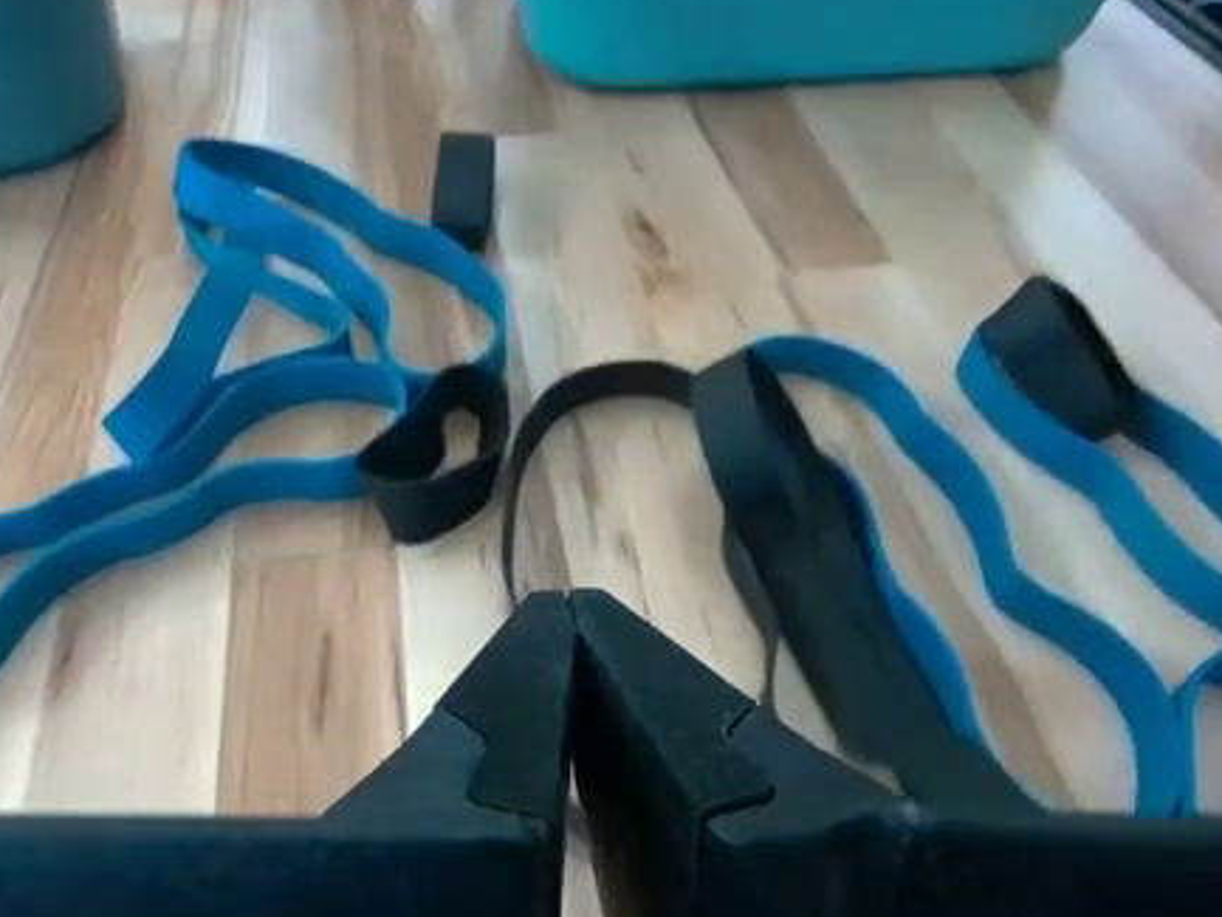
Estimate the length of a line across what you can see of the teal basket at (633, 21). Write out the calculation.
Actual span ≈ 23.1 cm
Edges: (523, 23), (1087, 23)
Apparent span = 1087 − 523 = 564 px
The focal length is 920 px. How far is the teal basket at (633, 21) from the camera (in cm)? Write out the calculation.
Depth = focal length × actual span / apparent span = 920 × 23.1 / 564 = 37.7 cm
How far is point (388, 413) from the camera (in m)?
0.273
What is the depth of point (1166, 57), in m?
0.392
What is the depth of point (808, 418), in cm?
26.7
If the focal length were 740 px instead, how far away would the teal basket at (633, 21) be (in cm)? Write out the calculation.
Depth = focal length × actual span / apparent span = 740 × 23.1 / 564 = 30.3 cm
